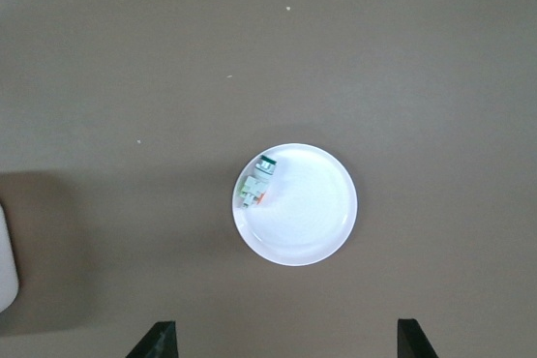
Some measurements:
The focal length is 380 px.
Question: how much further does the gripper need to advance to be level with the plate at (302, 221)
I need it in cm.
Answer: Approx. 41 cm.

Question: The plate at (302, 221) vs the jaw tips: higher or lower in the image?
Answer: Higher.

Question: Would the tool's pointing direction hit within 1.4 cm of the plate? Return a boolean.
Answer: false

